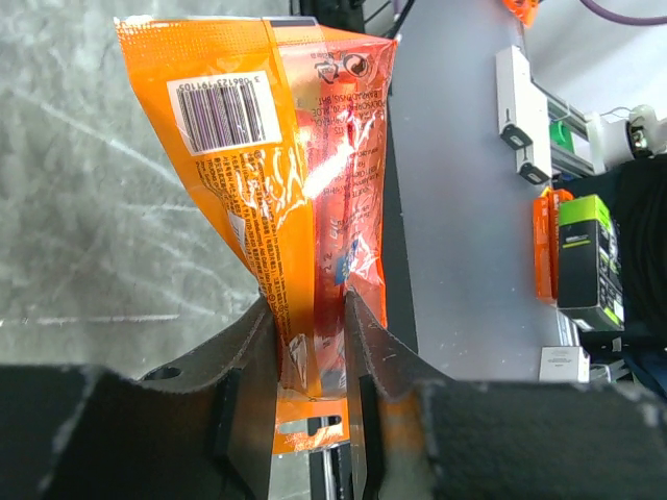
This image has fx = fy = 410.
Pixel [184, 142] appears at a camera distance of 4.0 in.
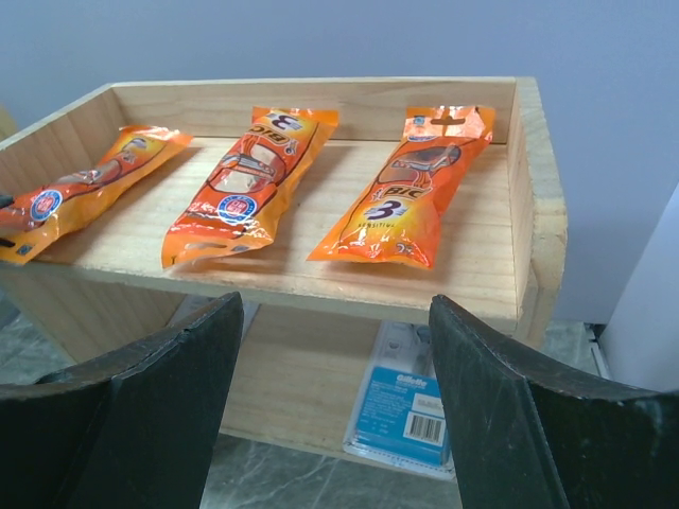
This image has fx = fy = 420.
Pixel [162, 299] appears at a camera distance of 19.9 in.
